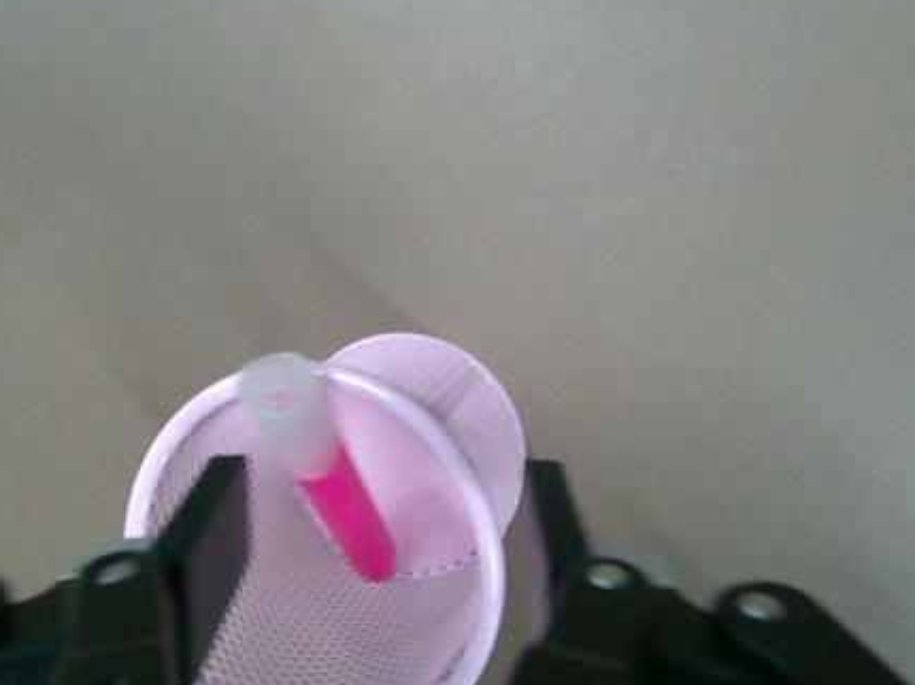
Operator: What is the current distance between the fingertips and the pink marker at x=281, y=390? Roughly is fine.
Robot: 4 cm.
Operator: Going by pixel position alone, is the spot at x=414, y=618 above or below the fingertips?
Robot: Below.
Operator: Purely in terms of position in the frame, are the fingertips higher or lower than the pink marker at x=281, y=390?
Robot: Lower.
